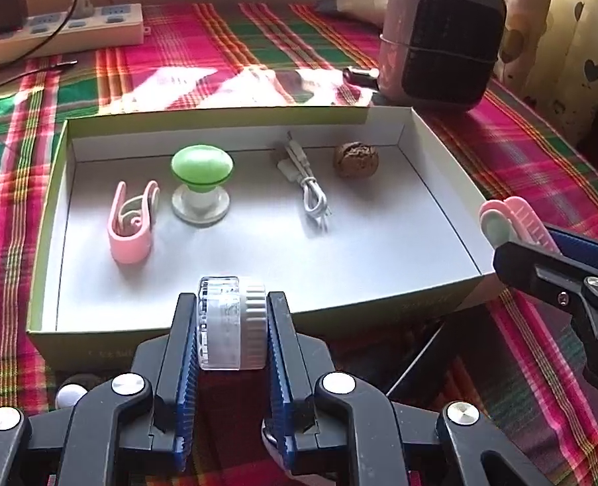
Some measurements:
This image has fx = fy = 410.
Along the viewing direction, how far away is the spot at pixel x=114, y=140?
A. 93 mm
B. 227 mm
C. 145 mm
B. 227 mm
distance from camera to the power strip at x=32, y=36?
A. 188 mm
B. 304 mm
B. 304 mm
Can you tell me which is farther away, the green-topped knob at x=202, y=175 or the walnut at x=357, y=157?
A. the walnut
B. the green-topped knob
A. the walnut
Tell me the distance between the camera and the shallow white box at x=397, y=242.
A. 434 mm
B. 783 mm
C. 241 mm
C. 241 mm
What is the true 3D distance from the shallow white box at x=397, y=242 to the power strip at x=32, y=36?
A. 384 mm
B. 539 mm
C. 756 mm
D. 1060 mm
A. 384 mm
How far away does the spot at pixel x=173, y=64 sit from the point where this was shot?
A. 519 mm
B. 341 mm
C. 148 mm
D. 225 mm
B. 341 mm
depth from camera for the spot at pixel x=248, y=128
A. 69 mm
B. 132 mm
C. 253 mm
C. 253 mm
Who's farther from the camera here, the spot at pixel x=357, y=249 or the spot at pixel x=469, y=100?
A. the spot at pixel x=357, y=249
B. the spot at pixel x=469, y=100
B. the spot at pixel x=469, y=100
